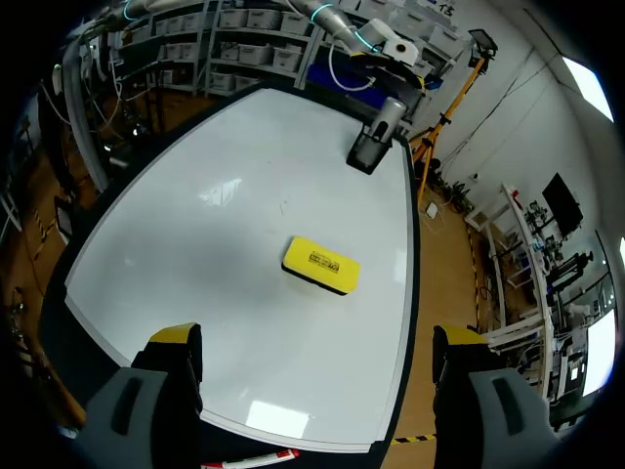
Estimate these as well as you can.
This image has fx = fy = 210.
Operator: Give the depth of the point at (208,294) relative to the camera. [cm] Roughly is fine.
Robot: Maybe 24 cm.
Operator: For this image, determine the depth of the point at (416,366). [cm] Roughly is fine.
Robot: Approximately 104 cm.
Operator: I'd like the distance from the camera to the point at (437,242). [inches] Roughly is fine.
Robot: Roughly 67 in from the viewpoint.
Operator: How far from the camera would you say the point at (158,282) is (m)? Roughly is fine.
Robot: It's about 0.22 m away.
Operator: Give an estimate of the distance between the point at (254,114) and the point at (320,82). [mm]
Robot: It's about 1473 mm.
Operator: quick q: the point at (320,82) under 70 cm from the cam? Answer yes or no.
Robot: no
